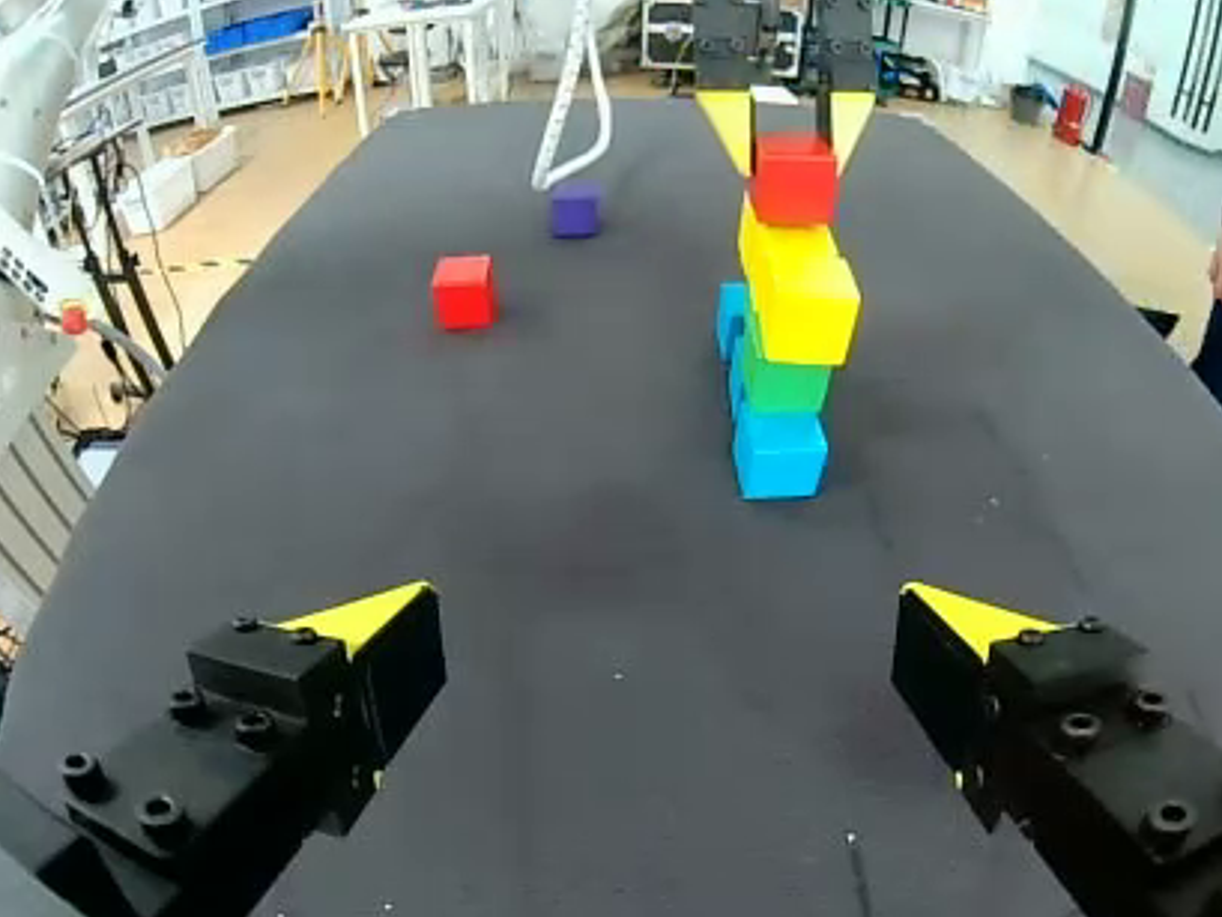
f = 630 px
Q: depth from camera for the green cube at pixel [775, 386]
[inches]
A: 9.4 in, roughly.
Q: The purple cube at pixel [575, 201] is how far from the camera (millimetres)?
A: Looks like 407 mm.
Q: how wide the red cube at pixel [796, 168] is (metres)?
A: Around 0.033 m, I'd say.
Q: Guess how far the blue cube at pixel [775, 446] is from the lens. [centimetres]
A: Depth: 24.1 cm.
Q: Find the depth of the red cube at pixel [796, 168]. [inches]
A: It's 9.2 in away.
